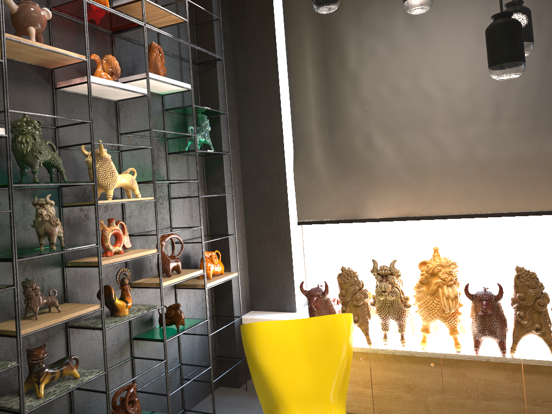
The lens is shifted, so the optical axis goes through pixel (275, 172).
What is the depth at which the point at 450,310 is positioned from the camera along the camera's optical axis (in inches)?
114

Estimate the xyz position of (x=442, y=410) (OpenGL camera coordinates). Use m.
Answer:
(1.04, -1.49, -2.98)

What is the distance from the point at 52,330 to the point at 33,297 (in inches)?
14.1

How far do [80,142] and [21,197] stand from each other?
0.51 metres

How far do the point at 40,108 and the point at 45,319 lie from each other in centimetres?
112

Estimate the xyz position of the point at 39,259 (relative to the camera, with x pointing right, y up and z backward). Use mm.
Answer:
(-1259, -463, -2534)

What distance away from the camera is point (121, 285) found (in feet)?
9.40

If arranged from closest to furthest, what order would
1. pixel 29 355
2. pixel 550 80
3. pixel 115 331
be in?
pixel 29 355
pixel 115 331
pixel 550 80

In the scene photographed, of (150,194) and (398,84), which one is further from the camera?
(398,84)

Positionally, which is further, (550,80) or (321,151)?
(321,151)

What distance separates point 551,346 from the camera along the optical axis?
273 centimetres

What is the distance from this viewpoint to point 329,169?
3937 millimetres

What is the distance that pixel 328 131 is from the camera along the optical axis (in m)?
3.94

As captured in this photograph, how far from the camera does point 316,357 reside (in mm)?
2638

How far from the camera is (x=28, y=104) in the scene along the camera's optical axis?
8.38ft

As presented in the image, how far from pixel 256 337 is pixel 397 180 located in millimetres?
1722

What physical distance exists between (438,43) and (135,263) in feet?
8.89

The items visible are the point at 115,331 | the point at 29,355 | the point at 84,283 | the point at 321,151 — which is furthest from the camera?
the point at 321,151

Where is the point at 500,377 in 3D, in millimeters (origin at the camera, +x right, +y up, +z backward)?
(1343, -1224, -2851)

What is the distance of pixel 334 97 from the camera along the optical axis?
154 inches

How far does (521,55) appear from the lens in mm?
1678

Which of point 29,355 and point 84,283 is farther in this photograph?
point 84,283

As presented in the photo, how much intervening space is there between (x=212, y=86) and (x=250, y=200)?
1.04 meters
